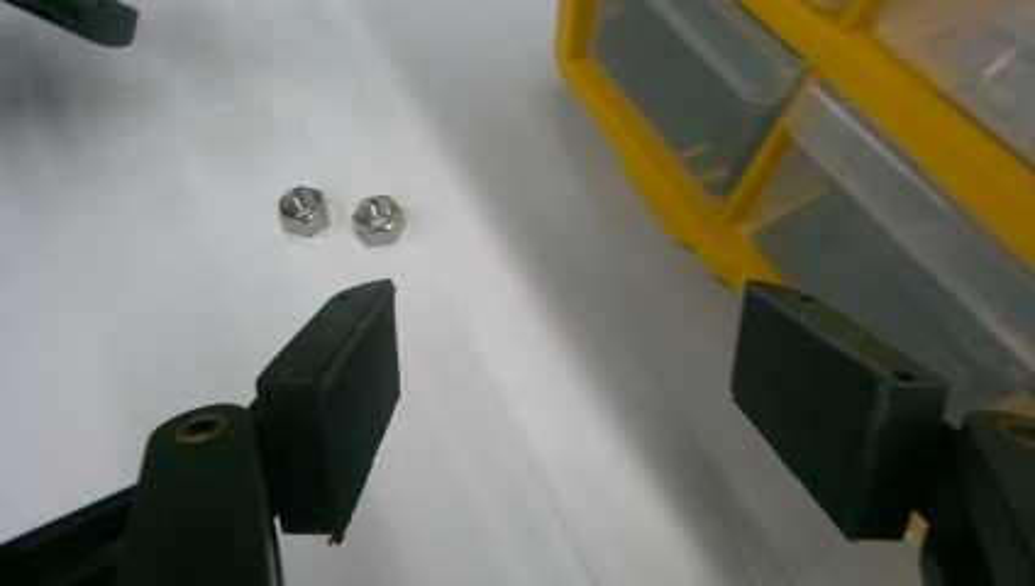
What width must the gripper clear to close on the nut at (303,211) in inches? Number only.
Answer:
0.9
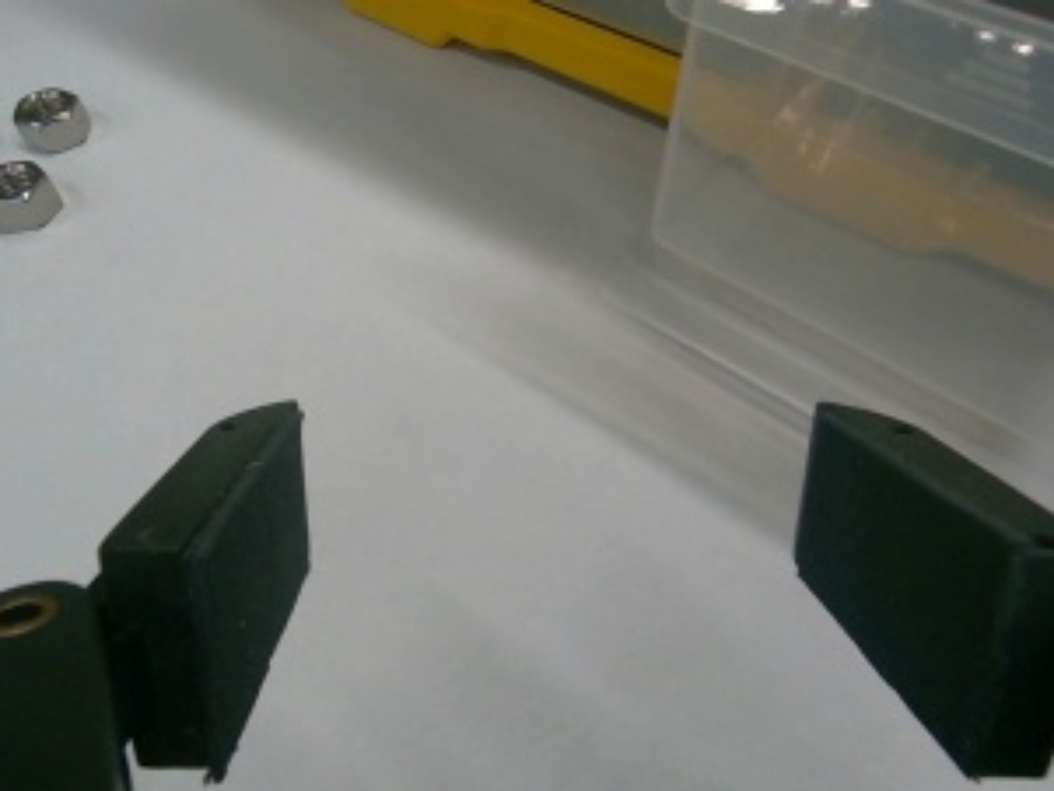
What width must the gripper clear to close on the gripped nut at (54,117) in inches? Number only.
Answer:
0.9
